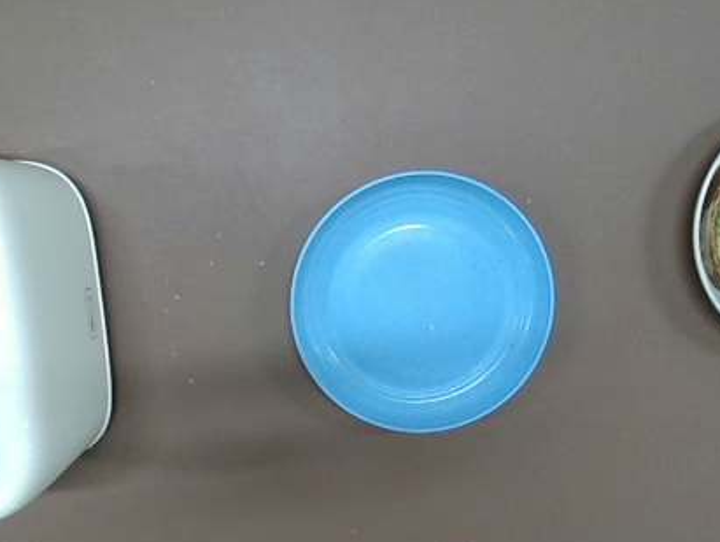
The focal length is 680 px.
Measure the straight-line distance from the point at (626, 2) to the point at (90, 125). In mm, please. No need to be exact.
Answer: 415
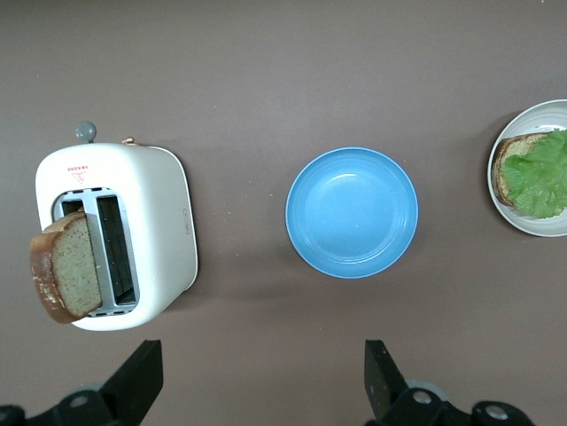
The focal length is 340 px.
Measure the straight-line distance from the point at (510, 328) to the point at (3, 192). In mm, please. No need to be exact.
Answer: 858
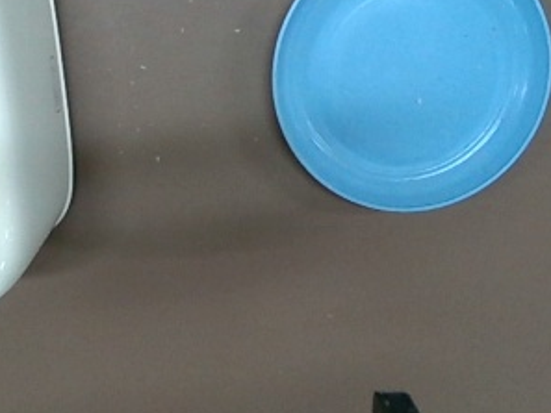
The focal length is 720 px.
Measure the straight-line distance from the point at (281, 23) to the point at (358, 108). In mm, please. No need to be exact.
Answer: 84
